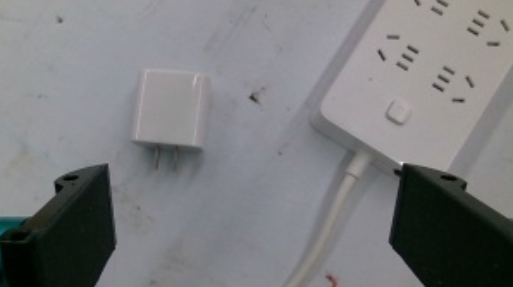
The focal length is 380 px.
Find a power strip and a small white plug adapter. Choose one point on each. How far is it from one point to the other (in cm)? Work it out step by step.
Power strip: pixel (436, 50), depth: about 22.8 cm
Small white plug adapter: pixel (173, 100), depth: about 24.1 cm
Gap in the image plane: about 16.6 cm
Depth gap = 24.1 - 22.8 = 1.3 cm
Distance = sqrt(gap in the image plane^2 + depth gap^2) = sqrt(16.6^2 + 1.3^2) = 16.7 cm
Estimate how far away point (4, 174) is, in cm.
26.2
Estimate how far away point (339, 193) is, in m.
0.24
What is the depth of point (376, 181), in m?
0.25
